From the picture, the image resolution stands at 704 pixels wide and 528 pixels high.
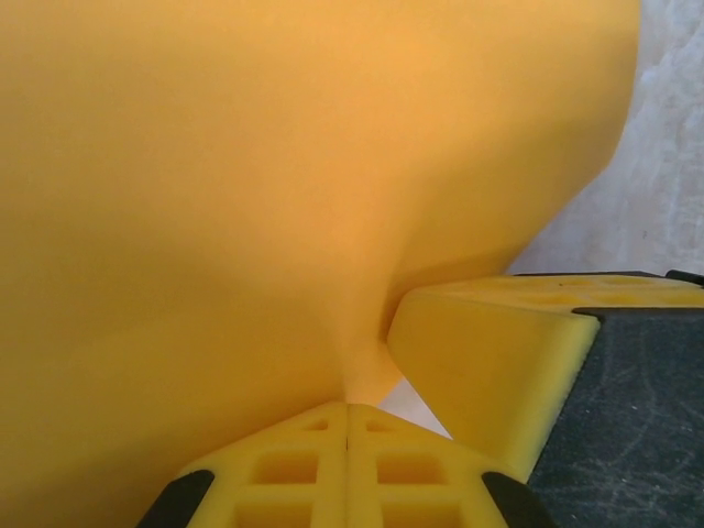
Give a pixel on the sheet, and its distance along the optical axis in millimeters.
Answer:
[275, 198], 78 millimeters

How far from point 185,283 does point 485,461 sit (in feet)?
0.181

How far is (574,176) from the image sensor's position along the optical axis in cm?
15.0

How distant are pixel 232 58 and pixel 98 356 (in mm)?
51

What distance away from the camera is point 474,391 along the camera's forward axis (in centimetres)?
7.5

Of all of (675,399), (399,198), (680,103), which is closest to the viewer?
(675,399)

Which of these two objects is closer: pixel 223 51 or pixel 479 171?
pixel 223 51

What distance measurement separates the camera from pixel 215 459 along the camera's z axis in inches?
2.65

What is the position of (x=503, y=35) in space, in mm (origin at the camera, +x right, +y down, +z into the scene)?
(42, -61, 113)

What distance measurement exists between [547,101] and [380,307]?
0.088 meters

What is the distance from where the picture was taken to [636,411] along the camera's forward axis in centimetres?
6.1

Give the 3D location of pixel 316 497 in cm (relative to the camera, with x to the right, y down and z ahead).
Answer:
(-0.4, 3.1, 5.8)

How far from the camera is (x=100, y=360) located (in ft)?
0.210

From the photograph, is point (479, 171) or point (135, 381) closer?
point (135, 381)

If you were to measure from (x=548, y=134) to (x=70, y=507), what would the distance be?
150 millimetres

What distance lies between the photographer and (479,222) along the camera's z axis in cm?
12.1

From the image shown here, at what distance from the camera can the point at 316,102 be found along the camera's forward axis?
8.1cm

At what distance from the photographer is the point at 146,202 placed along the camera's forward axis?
65mm
